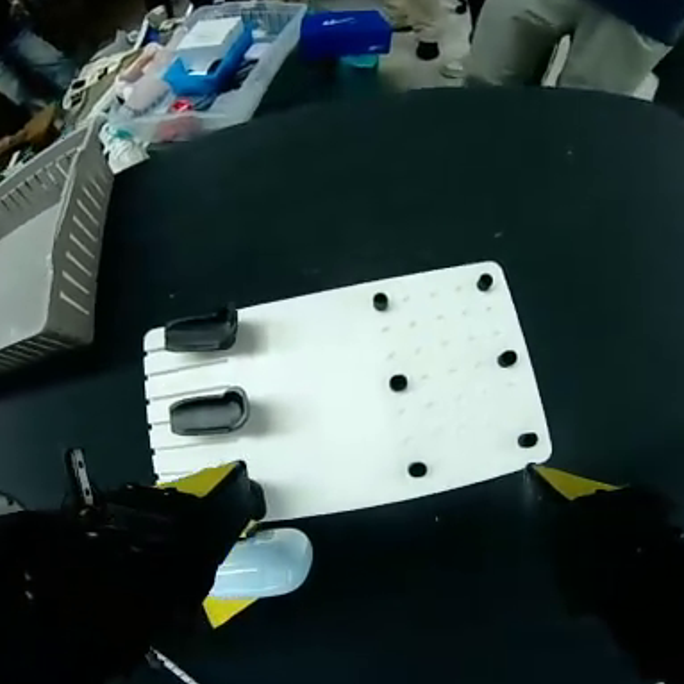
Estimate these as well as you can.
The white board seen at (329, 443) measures 0.159 m across.
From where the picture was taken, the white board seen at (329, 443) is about 0.249 m away.
